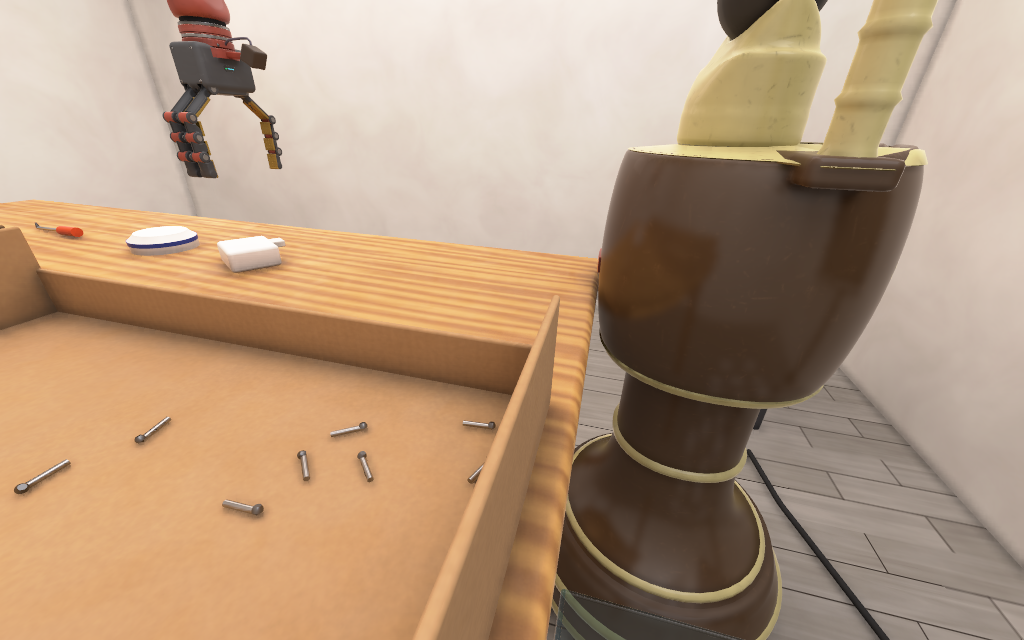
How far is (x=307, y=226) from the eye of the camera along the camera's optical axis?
2587mm

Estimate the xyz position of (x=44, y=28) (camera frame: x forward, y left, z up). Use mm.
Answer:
(1933, 2326, 1451)

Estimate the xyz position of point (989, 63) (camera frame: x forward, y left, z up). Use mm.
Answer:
(1284, -1578, 848)

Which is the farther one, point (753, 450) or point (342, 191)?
point (342, 191)

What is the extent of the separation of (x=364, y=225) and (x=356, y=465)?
243.2cm

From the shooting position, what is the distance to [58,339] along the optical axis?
455 millimetres

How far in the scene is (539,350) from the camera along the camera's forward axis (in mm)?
254

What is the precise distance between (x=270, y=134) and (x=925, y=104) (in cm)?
228.6

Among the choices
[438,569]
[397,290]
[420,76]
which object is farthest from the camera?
[420,76]

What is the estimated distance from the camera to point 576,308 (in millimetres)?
596

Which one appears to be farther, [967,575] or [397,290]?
[967,575]

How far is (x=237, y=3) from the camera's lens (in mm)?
2089

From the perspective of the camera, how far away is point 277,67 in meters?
2.184

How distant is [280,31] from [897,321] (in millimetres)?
3220

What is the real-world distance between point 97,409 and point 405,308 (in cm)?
32.7

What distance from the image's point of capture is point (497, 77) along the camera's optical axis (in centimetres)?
193.6

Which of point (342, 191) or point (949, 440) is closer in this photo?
point (949, 440)

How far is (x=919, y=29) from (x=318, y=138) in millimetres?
2613

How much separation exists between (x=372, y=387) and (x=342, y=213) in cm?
240.8

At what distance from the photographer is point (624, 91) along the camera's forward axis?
1831 mm

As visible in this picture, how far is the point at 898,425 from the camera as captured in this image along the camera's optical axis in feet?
4.729

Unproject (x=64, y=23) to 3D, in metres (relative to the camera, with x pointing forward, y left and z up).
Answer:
(1.998, 2.302, 1.525)

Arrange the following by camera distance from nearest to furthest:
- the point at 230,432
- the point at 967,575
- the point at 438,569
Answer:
the point at 438,569
the point at 230,432
the point at 967,575
